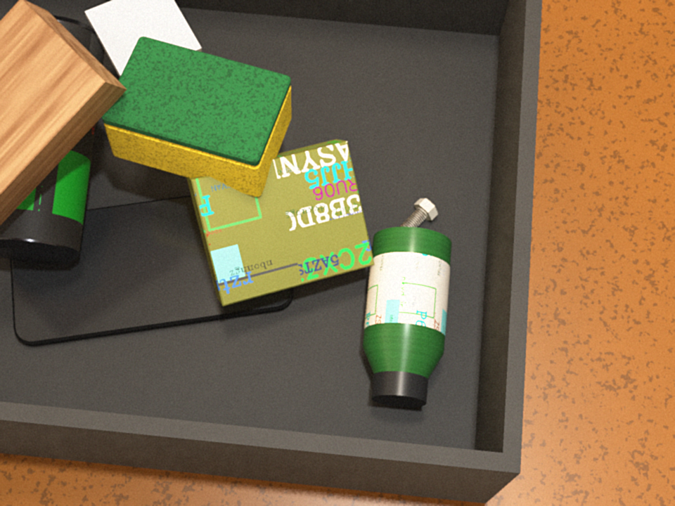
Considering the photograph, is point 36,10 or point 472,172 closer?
point 36,10

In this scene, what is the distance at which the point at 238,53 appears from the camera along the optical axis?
68.7cm

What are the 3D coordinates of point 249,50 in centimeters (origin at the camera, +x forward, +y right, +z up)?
(68.7, -5.6, 12.8)

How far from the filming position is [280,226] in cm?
58.9

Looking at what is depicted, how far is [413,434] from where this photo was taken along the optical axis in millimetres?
607

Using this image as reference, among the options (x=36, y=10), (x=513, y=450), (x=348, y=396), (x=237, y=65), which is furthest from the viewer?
(x=348, y=396)

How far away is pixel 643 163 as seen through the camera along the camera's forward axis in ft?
2.181

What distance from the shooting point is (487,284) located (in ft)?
2.033

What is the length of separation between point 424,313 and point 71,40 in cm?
23.1

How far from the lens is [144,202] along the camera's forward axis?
64.6 cm

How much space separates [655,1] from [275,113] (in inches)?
11.49

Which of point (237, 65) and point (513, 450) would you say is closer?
point (513, 450)

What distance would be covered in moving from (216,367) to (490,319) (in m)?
0.158

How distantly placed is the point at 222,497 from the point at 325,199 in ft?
0.569

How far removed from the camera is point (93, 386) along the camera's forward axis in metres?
0.616

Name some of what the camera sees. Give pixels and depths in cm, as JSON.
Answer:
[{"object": "sponge", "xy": [200, 115], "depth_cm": 55.8}, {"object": "phone", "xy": [126, 279], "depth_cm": 62.9}]

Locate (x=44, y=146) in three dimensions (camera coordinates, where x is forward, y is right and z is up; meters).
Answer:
(0.524, -0.141, 0.051)

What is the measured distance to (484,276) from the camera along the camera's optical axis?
63.8 centimetres
